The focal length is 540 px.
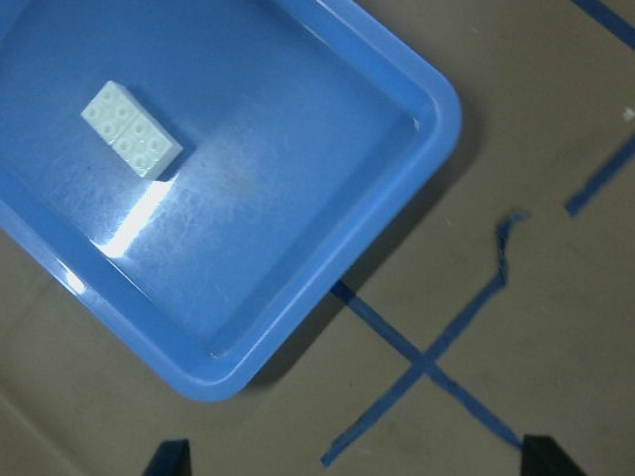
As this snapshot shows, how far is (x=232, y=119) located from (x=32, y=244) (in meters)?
0.170

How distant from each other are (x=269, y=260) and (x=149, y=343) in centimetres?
9.9

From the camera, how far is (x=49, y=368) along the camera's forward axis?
0.421 metres

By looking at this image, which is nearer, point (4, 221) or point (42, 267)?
point (4, 221)

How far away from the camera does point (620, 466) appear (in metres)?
0.356

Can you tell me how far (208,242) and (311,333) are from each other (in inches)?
3.89

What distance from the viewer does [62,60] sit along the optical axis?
0.399 m

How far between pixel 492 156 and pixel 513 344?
126mm

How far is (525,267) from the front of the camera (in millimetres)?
356

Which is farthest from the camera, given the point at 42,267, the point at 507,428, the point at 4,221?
the point at 42,267

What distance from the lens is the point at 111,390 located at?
0.413 metres

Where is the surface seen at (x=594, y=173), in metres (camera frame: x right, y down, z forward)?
(0.177, -0.041, 0.345)

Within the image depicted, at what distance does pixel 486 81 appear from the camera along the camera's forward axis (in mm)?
352

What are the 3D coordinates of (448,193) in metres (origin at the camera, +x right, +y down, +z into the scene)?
(0.087, -0.030, 0.360)

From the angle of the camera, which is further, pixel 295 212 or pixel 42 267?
pixel 42 267

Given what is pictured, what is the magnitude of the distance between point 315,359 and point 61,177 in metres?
0.233

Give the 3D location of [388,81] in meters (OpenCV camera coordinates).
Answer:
(0.045, -0.100, 0.345)

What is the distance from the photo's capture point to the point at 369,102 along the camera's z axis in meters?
0.363

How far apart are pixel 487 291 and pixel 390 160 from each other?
0.109 m

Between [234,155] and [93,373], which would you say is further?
[93,373]

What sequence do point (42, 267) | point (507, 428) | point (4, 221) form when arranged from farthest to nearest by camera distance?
point (42, 267) > point (4, 221) > point (507, 428)

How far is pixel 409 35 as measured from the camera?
358mm

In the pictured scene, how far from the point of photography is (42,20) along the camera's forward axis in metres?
0.400
